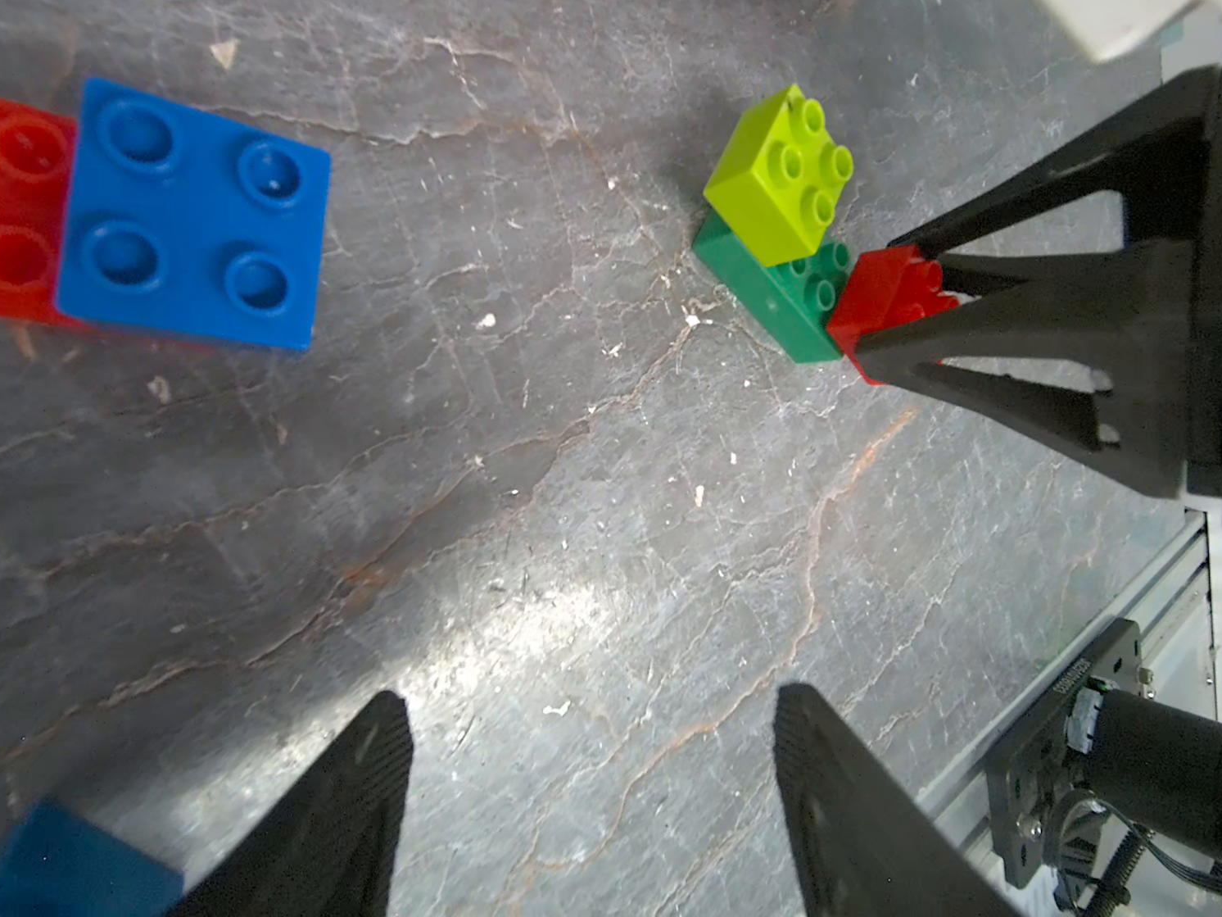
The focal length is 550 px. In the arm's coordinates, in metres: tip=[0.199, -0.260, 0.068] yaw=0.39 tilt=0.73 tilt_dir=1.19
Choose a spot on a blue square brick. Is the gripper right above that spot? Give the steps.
Blue square brick: at (196, 197)
Spot straight below the gripper: (473, 624)
Gap right in the picture ~ -0.058 m
Gap up in the picture ~ 0.080 m
Picture right, in the arm's axes = (cos(yaw), sin(yaw)) = (cos(0.39), sin(0.39)) = (0.925, 0.380)
Picture up, in the arm's axes = (-sin(yaw), cos(yaw)) = (-0.380, 0.925)
Move = gap right * picture right + gap up * picture up = -0.058 * (0.925, 0.380) + 0.080 * (-0.380, 0.925) = (-0.084, 0.052) m
New position = tip + move = (0.199, -0.260) + (-0.084, 0.052) = (0.115, -0.208) m
Distance to move = sqrt((-0.084)**2 + 0.052**2) = 0.099 m
Lined up (within 0.02 m)? 0.099 >= 0.02, so no
